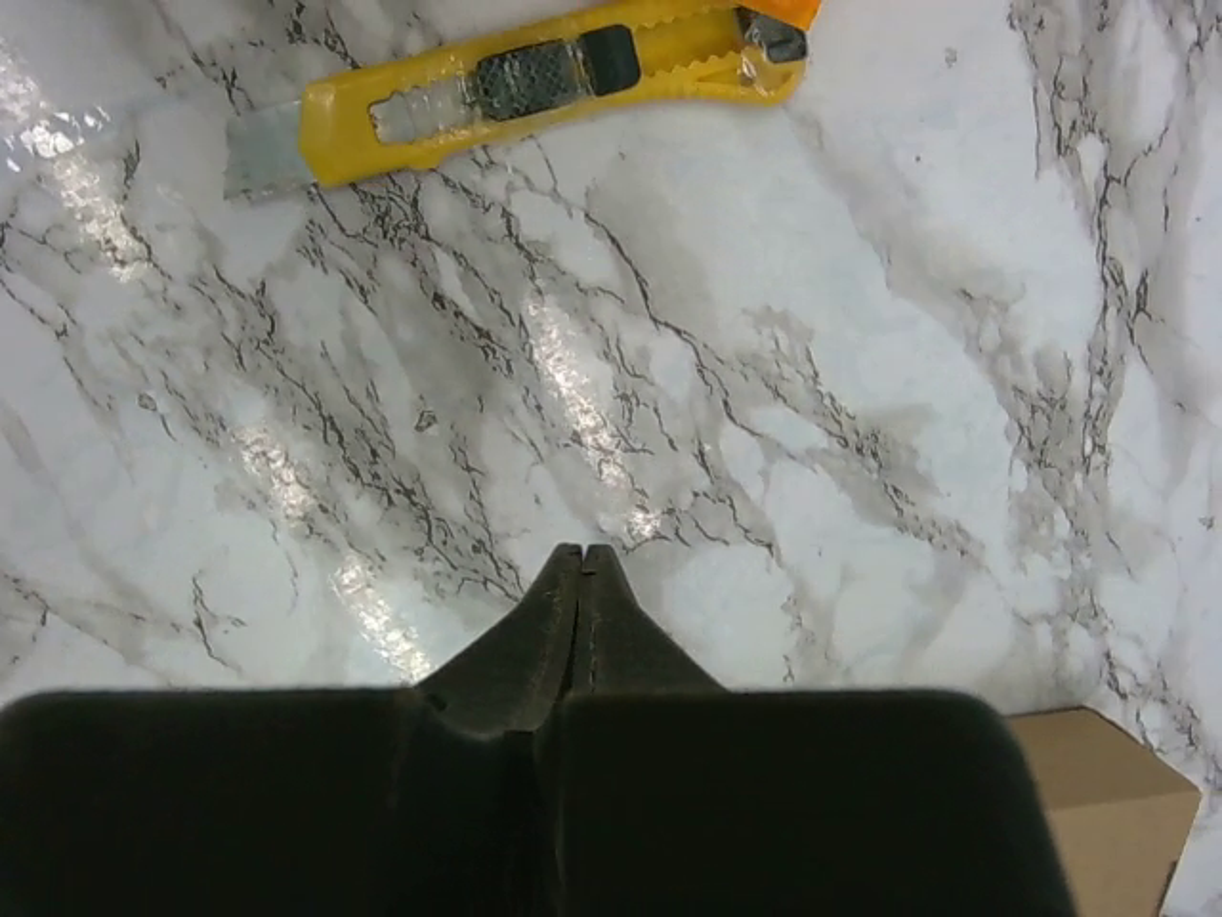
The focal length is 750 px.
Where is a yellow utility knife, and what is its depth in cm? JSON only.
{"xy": [409, 113], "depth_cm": 17.8}
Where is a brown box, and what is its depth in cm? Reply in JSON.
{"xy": [1117, 807], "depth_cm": 25.2}
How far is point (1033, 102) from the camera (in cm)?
22.1
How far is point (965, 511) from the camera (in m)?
0.26
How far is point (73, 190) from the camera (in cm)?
17.4
